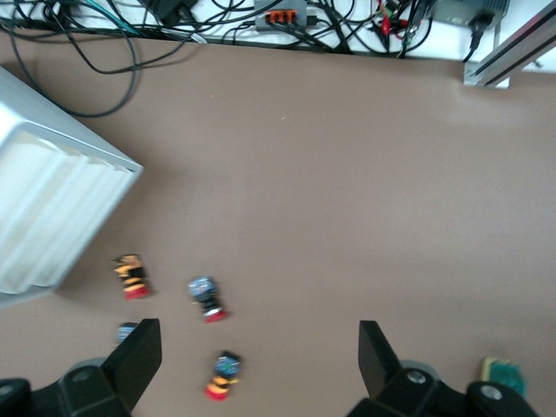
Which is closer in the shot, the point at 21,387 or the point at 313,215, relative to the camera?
the point at 21,387

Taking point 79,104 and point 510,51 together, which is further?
point 79,104

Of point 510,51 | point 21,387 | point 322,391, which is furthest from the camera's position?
point 322,391

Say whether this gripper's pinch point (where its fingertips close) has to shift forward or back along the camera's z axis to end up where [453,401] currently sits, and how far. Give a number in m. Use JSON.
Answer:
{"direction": "back", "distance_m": 0.064}

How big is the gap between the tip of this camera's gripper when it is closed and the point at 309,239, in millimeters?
446

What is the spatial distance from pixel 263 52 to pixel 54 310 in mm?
609

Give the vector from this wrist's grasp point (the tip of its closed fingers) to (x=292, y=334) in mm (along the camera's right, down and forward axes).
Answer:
(31, 155, 436)

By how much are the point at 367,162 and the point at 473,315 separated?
13.14 inches

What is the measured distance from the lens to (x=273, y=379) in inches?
23.51

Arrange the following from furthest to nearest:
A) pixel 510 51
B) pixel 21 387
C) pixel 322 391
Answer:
pixel 322 391 → pixel 510 51 → pixel 21 387

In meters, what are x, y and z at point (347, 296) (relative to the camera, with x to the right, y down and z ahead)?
(0.119, 0.151, 0.601)

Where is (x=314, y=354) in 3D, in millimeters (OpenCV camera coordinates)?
(59, 254, 598)

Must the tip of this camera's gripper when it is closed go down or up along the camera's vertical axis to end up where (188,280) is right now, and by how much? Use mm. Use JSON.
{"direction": "down", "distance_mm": 60}

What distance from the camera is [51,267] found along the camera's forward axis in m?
0.558

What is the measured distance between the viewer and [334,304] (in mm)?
601

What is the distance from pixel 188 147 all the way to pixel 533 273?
0.663 meters

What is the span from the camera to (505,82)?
1.966 ft

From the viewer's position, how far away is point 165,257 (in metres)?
0.609

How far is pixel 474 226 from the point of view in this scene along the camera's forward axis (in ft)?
1.977

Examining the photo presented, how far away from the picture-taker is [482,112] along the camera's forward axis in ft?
1.998

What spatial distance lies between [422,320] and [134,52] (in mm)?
717

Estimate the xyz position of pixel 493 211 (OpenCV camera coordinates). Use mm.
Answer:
(385, -1, 603)

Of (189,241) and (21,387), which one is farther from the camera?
(189,241)

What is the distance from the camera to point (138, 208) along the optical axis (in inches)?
24.12

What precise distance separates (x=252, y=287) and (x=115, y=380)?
19.60 inches

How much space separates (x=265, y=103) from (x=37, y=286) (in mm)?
501

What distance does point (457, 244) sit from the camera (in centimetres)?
60.2
